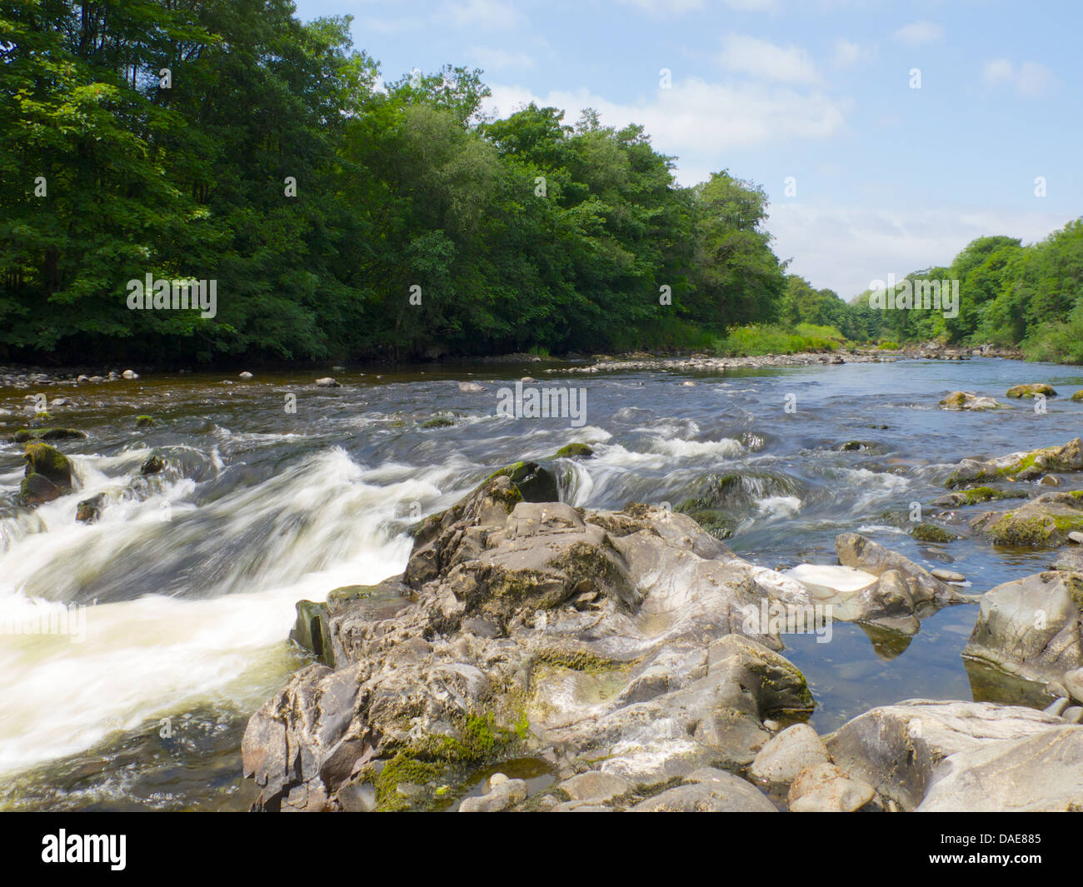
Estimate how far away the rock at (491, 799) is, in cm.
331.4
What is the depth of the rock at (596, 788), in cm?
326.8
